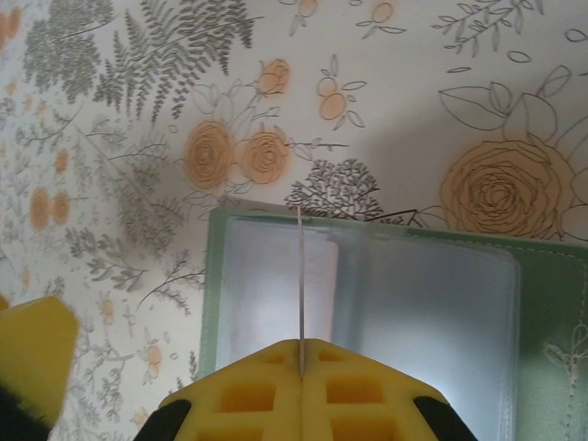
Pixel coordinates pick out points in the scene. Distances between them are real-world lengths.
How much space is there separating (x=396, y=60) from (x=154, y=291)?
18.9cm

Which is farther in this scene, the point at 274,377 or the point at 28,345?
the point at 28,345

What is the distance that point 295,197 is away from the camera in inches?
6.69

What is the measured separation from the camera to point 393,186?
144 mm

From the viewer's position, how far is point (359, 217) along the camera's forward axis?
15.2 centimetres

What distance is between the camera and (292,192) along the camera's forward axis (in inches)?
6.71

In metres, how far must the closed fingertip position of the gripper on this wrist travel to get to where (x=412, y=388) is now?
0.034

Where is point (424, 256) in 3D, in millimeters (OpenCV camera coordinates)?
(49, 14, 137)

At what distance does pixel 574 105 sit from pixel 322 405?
12.0 cm

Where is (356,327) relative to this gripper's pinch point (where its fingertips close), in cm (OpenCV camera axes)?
(2.4, 1.0, 5.7)

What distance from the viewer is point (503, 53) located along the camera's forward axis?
0.124 m

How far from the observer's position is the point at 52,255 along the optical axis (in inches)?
11.96

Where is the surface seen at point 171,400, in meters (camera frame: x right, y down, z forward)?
(-0.022, 0.032, 0.064)

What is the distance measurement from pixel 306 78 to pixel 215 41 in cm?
7.0

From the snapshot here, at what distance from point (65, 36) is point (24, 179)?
13.9 cm

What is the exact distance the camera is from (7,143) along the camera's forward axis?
36.3cm

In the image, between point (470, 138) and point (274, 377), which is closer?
point (274, 377)

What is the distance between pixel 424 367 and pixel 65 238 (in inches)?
11.30

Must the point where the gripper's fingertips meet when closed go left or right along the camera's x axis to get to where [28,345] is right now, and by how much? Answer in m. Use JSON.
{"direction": "left", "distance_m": 0.077}

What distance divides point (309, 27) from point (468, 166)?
9.9 centimetres

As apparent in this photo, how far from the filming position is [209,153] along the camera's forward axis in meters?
0.202

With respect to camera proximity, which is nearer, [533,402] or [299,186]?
[533,402]

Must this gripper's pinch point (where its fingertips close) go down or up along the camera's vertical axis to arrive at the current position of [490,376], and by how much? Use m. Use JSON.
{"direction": "down", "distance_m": 0.019}

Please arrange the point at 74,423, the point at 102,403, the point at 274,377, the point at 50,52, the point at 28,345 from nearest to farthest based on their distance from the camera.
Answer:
the point at 274,377
the point at 28,345
the point at 102,403
the point at 74,423
the point at 50,52

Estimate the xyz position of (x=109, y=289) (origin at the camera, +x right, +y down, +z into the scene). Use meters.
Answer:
(-0.133, 0.050, 0.254)

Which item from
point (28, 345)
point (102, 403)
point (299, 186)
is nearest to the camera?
point (28, 345)

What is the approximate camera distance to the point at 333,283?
6.21 inches
